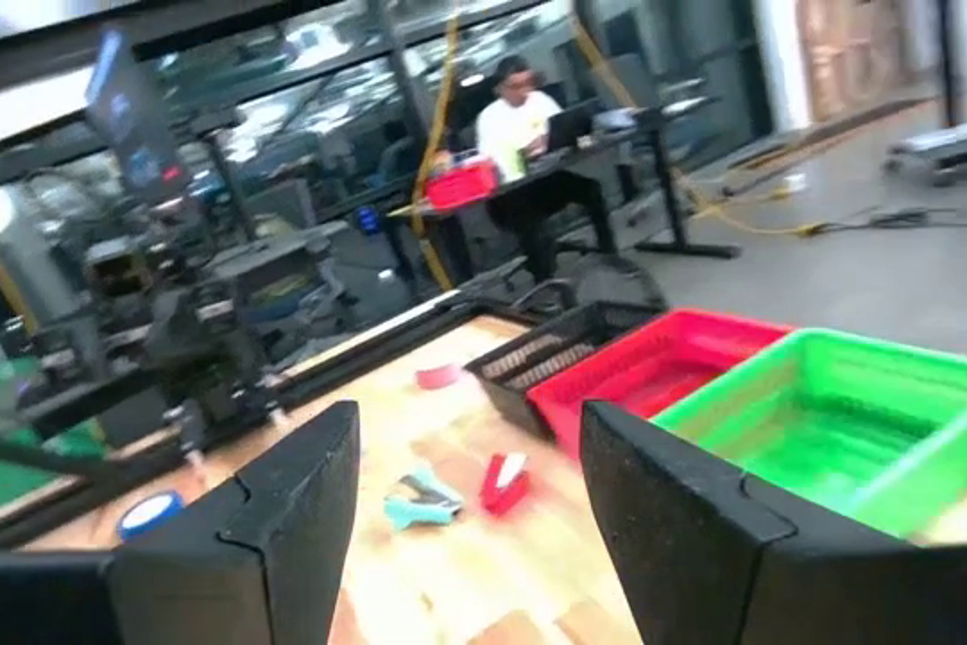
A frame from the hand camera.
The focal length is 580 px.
### Is the red stapler at pixel column 505, row 486 narrow enough for gripper fingers that max out at 10 mm? Answer yes or no.
no

### Measured against the green basket at pixel column 844, row 414, does the red stapler at pixel column 505, row 486 sit left or right in the frame?
left

### Horizontal direction for moving the teal staple remover at pixel column 421, row 502 to the green basket at pixel column 844, row 414? (left/right)
right

